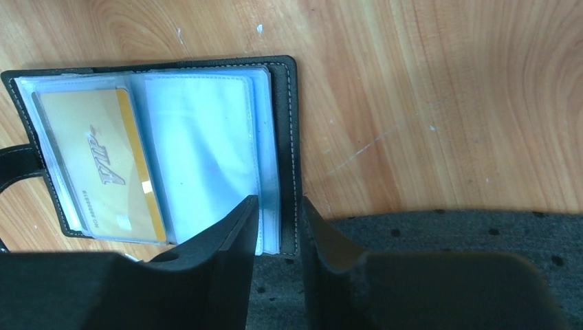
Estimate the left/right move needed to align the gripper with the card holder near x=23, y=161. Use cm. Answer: 15.0 left
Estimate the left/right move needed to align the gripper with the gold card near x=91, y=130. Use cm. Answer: 9.6 left
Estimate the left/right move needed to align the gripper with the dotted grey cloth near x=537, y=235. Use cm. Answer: 11.3 right
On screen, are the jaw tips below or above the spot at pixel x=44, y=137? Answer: below
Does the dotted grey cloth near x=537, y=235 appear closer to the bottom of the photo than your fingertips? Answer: yes
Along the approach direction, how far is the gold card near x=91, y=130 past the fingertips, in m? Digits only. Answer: 0.029
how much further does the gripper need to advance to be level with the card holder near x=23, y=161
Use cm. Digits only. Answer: 2.9
